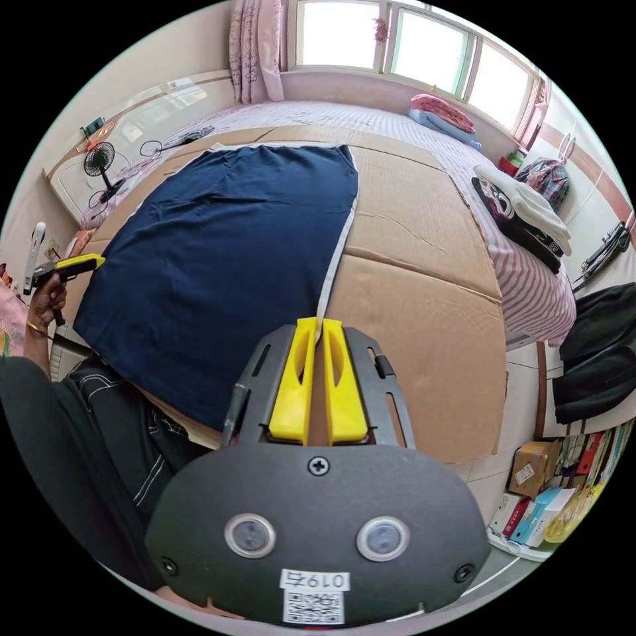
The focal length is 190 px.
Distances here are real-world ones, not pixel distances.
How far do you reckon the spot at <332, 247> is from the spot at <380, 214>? 16.9 centimetres.
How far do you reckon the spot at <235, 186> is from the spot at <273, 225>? 22.5 centimetres.
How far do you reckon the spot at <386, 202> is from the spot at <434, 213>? 13.9 centimetres.
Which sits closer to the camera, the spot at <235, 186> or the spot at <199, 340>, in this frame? The spot at <199, 340>.
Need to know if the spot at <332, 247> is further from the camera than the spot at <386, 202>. No.
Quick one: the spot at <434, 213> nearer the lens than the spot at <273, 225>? No.
